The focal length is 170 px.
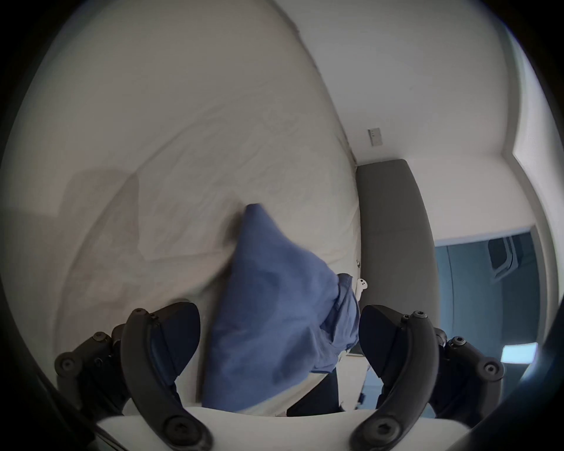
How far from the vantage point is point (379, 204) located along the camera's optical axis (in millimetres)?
1079

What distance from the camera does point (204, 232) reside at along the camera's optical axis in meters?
0.12

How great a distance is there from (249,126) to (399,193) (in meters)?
1.26

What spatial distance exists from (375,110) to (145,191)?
56.95 inches

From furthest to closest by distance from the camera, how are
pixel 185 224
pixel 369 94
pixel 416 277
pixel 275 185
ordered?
pixel 369 94 > pixel 416 277 > pixel 275 185 > pixel 185 224

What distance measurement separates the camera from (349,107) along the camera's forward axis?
987mm

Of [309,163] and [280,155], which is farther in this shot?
[309,163]

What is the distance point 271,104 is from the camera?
213mm

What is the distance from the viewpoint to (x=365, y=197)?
45.98 inches

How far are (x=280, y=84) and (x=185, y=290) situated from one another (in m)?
0.36

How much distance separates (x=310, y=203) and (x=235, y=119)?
0.19 m

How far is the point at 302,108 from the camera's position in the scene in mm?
331

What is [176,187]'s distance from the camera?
0.324 ft

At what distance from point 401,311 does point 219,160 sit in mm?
1052

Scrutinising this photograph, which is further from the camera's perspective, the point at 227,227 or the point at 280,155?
the point at 280,155

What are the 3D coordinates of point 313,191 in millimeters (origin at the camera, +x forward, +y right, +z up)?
(320, 61, 68)

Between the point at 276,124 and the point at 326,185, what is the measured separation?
23.1 cm

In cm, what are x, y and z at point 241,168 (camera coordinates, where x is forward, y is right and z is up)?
(15.6, -4.0, 5.8)

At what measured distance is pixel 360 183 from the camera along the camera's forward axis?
126.0 cm

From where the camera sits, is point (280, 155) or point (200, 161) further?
point (280, 155)

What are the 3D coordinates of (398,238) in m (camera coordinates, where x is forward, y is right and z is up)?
(0.888, 0.728, -0.075)

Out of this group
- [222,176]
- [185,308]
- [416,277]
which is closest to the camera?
[185,308]

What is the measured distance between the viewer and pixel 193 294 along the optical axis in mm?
107
